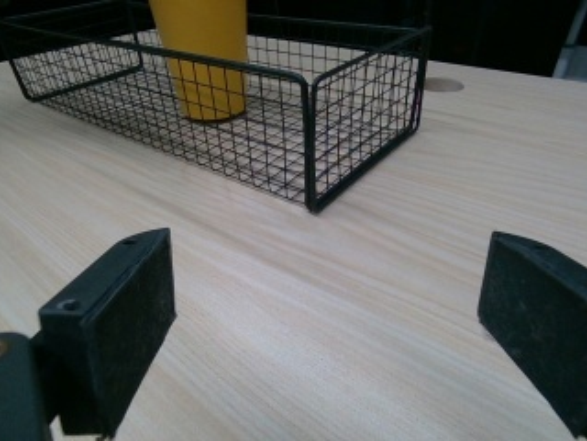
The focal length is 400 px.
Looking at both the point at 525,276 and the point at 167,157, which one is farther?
the point at 167,157

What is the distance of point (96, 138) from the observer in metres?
0.332

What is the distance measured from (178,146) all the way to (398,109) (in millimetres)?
193

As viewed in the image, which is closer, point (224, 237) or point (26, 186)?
point (224, 237)

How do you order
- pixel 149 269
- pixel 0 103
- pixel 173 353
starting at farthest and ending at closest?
pixel 0 103 → pixel 173 353 → pixel 149 269

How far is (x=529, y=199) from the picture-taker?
0.238 metres

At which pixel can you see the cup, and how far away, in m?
[199,26], 0.294 m

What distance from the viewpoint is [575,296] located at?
0.069 meters

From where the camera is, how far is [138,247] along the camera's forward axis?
0.076m

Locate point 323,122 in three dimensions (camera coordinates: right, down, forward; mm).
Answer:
(25, -83, 337)

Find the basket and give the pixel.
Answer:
(312, 90)

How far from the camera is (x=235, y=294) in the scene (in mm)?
185

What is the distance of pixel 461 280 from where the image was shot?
0.616 feet

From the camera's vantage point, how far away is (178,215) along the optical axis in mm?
238

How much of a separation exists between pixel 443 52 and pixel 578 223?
5.227 feet

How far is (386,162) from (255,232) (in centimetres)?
11.5

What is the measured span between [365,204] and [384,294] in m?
0.072

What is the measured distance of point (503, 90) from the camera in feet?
1.267

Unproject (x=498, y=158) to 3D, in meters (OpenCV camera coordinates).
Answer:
(0.143, -0.043, 0.279)
